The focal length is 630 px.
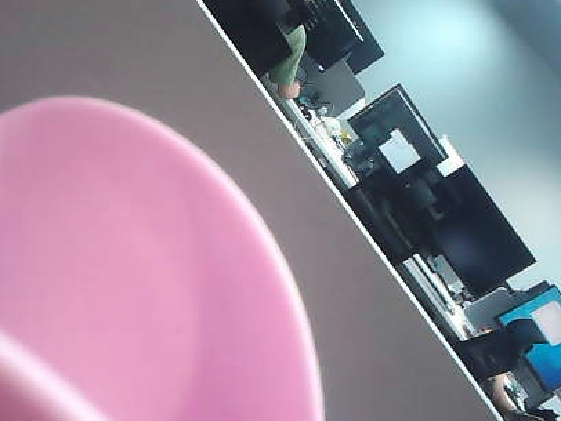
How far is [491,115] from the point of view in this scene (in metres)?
4.983

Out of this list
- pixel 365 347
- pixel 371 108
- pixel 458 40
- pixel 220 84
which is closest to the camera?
pixel 220 84

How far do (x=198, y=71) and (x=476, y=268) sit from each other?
2.965 meters

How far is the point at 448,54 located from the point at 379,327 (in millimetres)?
4870

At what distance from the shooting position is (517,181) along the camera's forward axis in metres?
4.850

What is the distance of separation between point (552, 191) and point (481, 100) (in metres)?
0.877

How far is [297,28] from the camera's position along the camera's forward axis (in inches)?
105.69

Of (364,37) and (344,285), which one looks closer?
(344,285)

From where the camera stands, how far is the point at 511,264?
10.849ft

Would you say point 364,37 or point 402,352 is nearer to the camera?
point 402,352

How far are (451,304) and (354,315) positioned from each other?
9.770 ft

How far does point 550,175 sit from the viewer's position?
15.707ft

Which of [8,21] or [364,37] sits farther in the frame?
[364,37]

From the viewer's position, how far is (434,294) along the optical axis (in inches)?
131.05

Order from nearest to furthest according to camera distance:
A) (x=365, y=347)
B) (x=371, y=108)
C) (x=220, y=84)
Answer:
(x=220, y=84), (x=365, y=347), (x=371, y=108)

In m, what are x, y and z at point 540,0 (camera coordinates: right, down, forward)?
(1.972, -1.595, 4.894)

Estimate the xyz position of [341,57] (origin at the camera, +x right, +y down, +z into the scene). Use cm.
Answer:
(33.6, -84.0, 346.2)

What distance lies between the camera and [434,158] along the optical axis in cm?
335.6

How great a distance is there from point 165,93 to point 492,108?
15.712ft

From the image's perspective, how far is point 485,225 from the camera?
3241mm

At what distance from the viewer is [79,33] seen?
576mm

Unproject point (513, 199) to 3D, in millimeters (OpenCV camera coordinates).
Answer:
(1746, -83, 4831)

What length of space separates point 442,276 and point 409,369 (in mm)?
2837
